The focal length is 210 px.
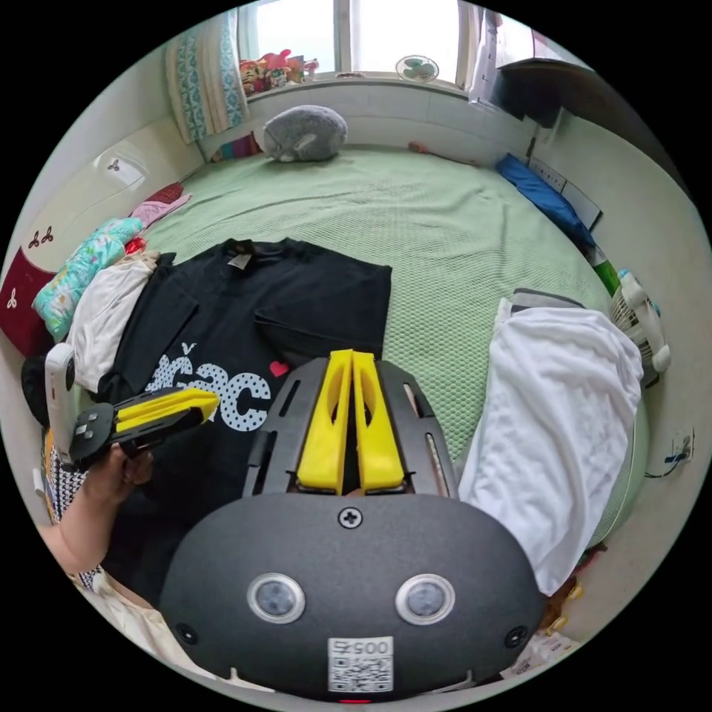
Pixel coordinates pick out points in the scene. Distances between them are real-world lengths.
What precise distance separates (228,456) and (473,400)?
302 millimetres

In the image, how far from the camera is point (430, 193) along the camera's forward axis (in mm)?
470

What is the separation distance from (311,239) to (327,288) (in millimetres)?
150

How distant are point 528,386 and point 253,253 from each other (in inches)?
17.44

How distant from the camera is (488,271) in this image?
1.006 feet

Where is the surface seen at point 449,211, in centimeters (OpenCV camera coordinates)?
(22.9, -37.5, 41.4)

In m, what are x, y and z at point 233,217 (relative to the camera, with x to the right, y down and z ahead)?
(-0.342, -0.388, 0.426)

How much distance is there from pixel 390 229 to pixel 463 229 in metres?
0.175

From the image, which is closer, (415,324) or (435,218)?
(415,324)

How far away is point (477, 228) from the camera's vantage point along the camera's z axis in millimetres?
379

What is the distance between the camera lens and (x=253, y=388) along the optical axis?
0.783 ft

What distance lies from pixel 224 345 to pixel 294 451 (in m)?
0.274

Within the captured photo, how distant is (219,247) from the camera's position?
34.1 centimetres

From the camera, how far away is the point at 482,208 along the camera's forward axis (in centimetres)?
44.2

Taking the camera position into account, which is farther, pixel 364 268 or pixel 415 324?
pixel 364 268

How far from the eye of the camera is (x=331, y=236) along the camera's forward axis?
0.356 m

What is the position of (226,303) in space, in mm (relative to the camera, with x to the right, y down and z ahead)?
(-220, -94, 298)

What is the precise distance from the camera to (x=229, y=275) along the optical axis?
32.3cm

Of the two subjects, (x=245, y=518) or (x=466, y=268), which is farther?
(x=466, y=268)

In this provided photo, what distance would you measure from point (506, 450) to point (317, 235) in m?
0.442

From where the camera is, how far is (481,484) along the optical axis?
0.465 ft

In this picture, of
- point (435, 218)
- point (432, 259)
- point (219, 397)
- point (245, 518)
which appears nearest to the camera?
point (245, 518)

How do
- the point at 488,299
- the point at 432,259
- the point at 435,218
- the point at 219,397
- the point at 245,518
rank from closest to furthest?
the point at 245,518, the point at 219,397, the point at 488,299, the point at 432,259, the point at 435,218
